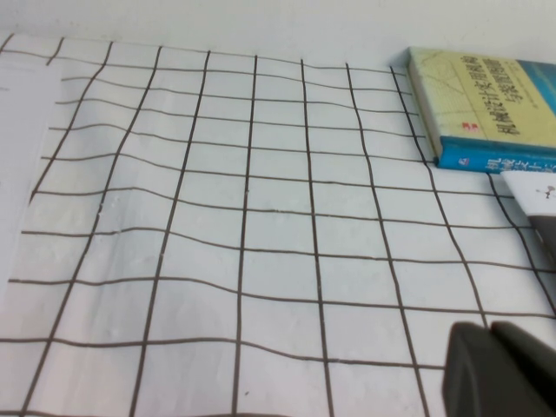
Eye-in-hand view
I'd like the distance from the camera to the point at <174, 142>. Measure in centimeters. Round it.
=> 41
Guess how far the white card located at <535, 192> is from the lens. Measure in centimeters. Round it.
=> 40
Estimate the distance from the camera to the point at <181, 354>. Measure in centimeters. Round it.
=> 27
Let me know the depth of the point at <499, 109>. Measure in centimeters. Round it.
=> 46
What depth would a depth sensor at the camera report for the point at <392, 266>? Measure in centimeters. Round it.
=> 34
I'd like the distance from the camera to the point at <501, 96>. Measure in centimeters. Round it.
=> 48
